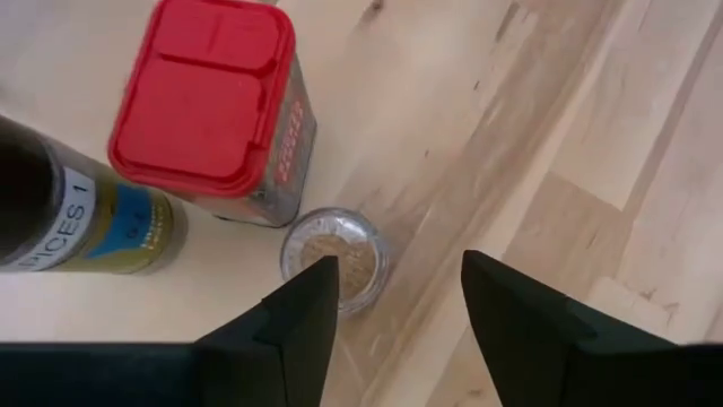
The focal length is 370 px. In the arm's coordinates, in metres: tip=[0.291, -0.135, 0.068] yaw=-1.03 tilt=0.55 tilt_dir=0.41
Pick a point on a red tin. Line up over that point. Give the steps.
Red tin: pixel (209, 107)
Where the gripper would land: (373, 275)
Offset right in the image: about -0.057 m
Offset up in the image: about 0.048 m
Image right, in the arm's axes = (cos(yaw), sin(yaw)) = (cos(-1.03), sin(-1.03)) = (0.515, -0.857)
Image up, in the arm's axes = (-sin(yaw), cos(yaw)) = (0.857, 0.515)
Move = offset right * image right + offset up * image up = -0.057 * (0.515, -0.857) + 0.048 * (0.857, 0.515) = (0.012, 0.074) m
Goal = tip + move = (0.291, -0.135) + (0.012, 0.074) = (0.303, -0.061) m
Distance to move = sqrt(0.012^2 + 0.074^2) = 0.075 m
Lined up already (within 0.02 m)? 0.075 >= 0.02, so no
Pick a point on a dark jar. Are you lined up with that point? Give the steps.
Dark jar: pixel (68, 221)
Where the gripper would land: (373, 275)
Offset right in the image: about -0.098 m
Offset up in the image: about 0.015 m
Image right, in the arm's axes = (cos(yaw), sin(yaw)) = (cos(-1.03), sin(-1.03)) = (0.515, -0.857)
Image up, in the arm's axes = (-sin(yaw), cos(yaw)) = (0.857, 0.515)
Move = offset right * image right + offset up * image up = -0.098 * (0.515, -0.857) + 0.015 * (0.857, 0.515) = (-0.038, 0.092) m
Goal = tip + move = (0.291, -0.135) + (-0.038, 0.092) = (0.253, -0.043) m
Distance to move = sqrt((-0.038)^2 + 0.092^2) = 0.100 m
Lined up (within 0.02 m)? 0.100 >= 0.02, so no
